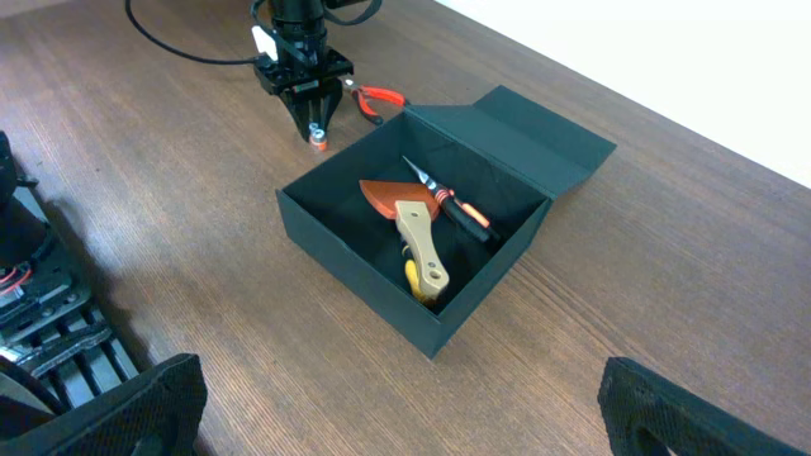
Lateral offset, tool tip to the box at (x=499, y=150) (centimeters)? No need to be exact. 11 cm to the right.
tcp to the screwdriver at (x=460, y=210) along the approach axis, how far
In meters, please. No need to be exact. 0.34 m.
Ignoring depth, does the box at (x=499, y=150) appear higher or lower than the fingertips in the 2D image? Higher.
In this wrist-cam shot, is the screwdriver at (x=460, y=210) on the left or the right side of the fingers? Right.
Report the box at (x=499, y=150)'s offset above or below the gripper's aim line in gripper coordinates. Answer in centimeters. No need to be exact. 4 cm down.
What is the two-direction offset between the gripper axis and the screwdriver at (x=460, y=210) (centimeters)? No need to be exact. 6 cm to the right; 10 cm down.
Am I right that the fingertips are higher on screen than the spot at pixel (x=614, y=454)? Yes.
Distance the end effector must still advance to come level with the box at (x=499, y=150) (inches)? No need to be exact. 15 in.
